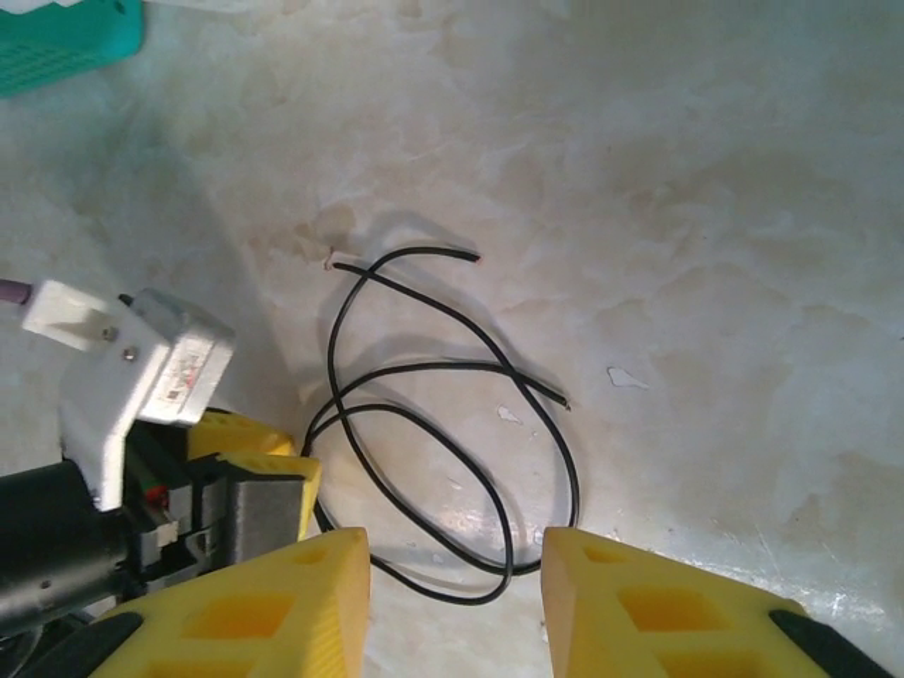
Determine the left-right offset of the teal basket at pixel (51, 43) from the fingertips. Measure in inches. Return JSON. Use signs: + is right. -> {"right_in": -8.5}
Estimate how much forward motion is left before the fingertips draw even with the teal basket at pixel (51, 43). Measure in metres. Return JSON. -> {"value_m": 0.271}
